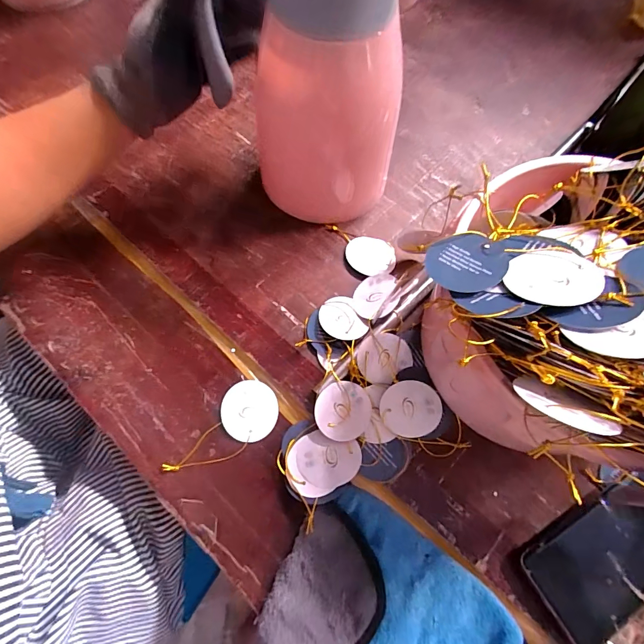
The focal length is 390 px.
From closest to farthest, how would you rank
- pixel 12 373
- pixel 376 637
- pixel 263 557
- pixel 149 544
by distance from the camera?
pixel 376 637
pixel 263 557
pixel 149 544
pixel 12 373

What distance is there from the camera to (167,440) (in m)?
0.339

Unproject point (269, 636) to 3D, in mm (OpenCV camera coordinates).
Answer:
(-39, 231, 282)

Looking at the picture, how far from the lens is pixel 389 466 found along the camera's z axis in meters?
0.332

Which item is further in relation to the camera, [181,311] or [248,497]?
[181,311]

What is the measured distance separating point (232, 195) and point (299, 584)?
1.276 ft

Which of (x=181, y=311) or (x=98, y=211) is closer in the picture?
(x=181, y=311)

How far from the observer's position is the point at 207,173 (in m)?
0.457

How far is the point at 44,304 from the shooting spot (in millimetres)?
383

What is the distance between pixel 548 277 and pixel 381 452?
19.6cm

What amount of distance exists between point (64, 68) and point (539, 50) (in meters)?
0.641

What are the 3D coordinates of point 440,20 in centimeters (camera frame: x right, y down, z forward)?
(17.8, -45.1, 57.7)

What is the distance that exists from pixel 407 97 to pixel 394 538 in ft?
1.695

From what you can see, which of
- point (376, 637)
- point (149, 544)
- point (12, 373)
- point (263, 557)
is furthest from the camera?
point (12, 373)

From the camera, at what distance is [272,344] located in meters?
0.374

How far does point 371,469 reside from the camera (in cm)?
32.8

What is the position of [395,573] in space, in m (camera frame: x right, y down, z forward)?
(0.057, 0.193, 0.297)

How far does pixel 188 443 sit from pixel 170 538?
10.4 centimetres

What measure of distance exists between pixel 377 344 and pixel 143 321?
23.0 centimetres

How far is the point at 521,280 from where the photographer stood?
22.9 cm

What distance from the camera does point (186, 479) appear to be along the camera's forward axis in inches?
12.84

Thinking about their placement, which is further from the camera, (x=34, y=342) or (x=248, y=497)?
(x=34, y=342)

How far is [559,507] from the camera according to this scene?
1.079 feet
